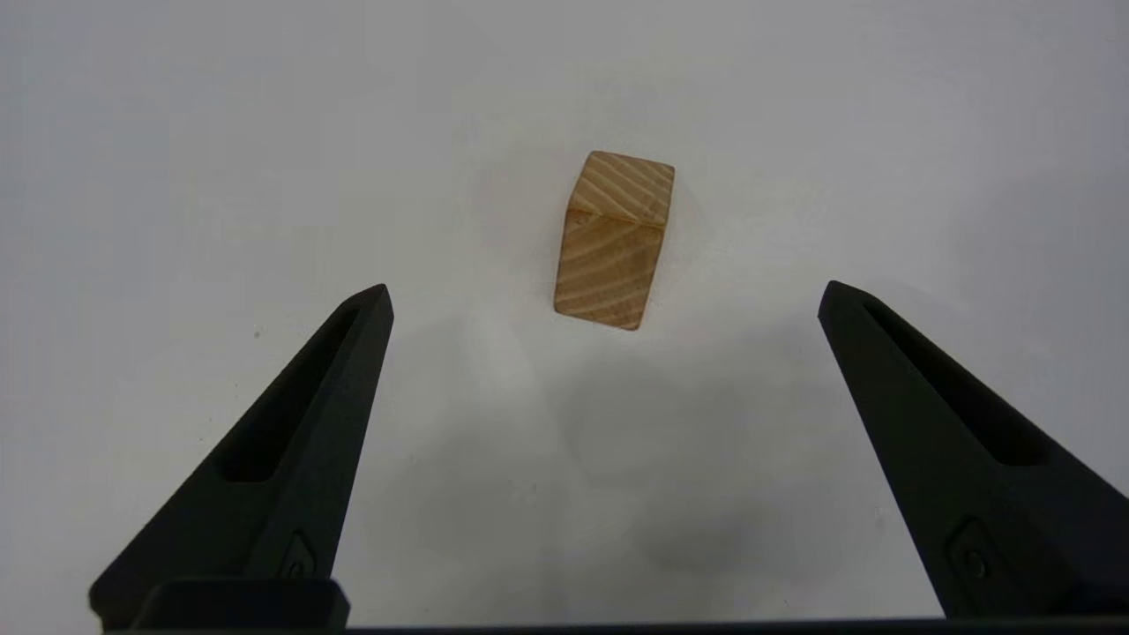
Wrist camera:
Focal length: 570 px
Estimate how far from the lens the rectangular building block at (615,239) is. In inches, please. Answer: 5.5
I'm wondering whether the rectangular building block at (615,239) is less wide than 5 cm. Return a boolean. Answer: True
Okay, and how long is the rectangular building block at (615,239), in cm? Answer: 4.6
